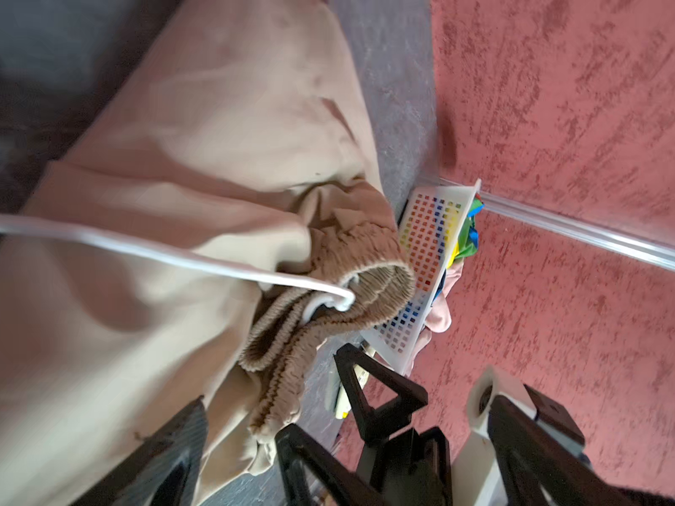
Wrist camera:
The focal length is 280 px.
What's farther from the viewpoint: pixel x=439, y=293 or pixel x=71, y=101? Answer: pixel x=439, y=293
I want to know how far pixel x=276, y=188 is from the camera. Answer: approximately 142 millimeters
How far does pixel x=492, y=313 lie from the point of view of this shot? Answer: approximately 723 millimeters
